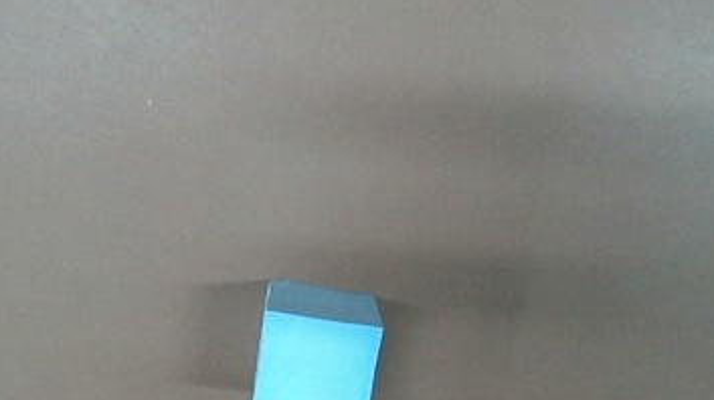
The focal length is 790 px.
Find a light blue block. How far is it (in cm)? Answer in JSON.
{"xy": [322, 334], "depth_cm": 40.2}
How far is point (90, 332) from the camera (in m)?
0.46
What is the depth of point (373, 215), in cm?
44.9
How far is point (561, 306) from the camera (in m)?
0.46
